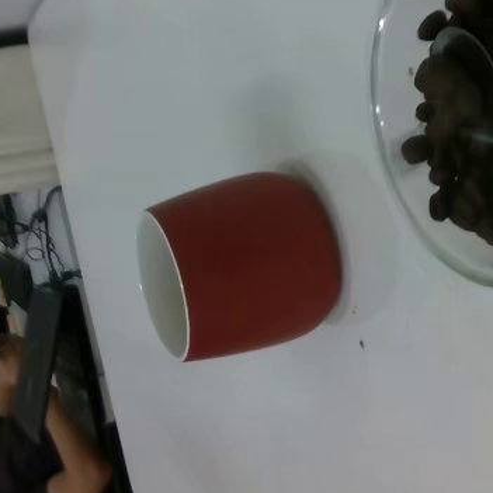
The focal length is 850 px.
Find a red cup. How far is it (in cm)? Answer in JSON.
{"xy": [240, 266], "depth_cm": 41.0}
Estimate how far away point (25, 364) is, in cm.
165.3
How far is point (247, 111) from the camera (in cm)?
51.0
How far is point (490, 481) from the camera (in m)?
0.371
